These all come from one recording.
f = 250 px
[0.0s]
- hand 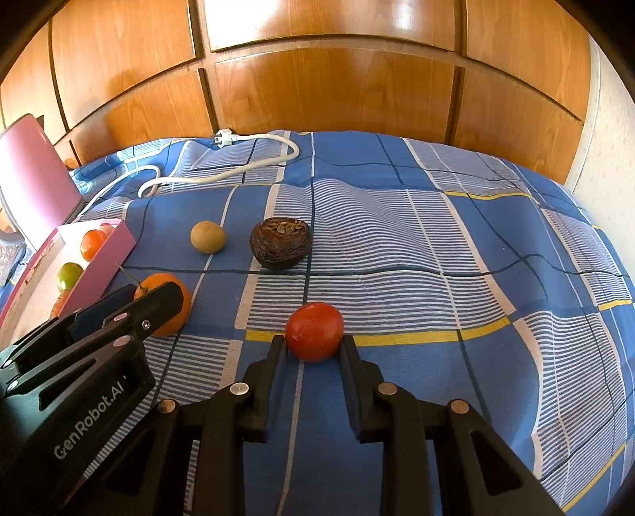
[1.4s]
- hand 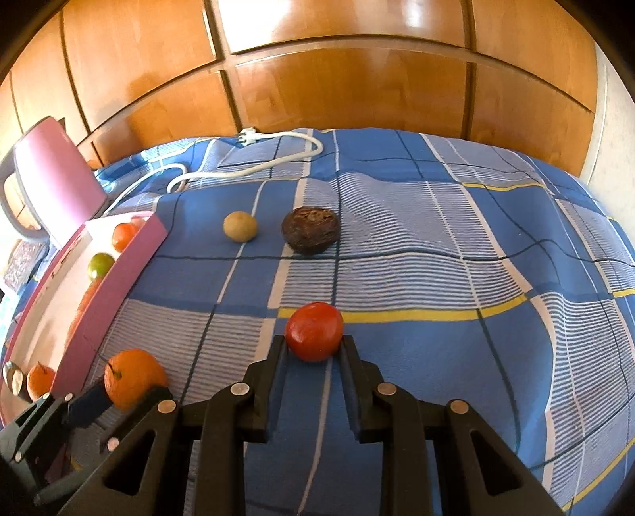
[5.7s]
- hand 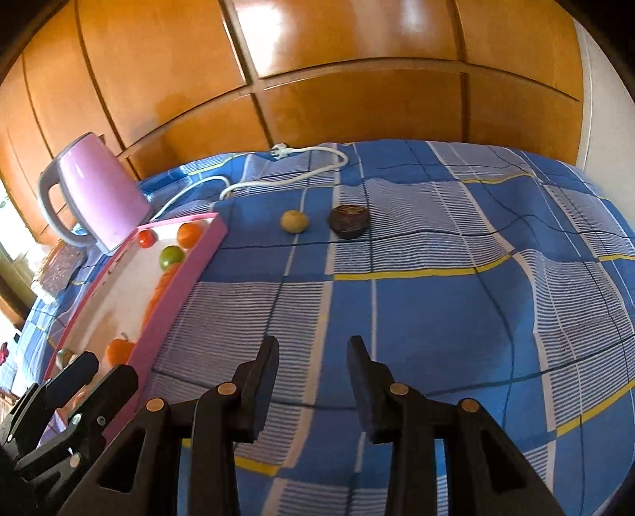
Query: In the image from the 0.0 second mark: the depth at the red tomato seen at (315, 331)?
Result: roughly 0.111 m
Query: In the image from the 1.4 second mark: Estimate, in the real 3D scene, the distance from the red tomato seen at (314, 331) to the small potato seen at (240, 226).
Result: roughly 0.114 m
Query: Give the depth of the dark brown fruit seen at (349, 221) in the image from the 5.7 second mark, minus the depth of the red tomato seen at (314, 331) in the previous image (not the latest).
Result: 0.119 m
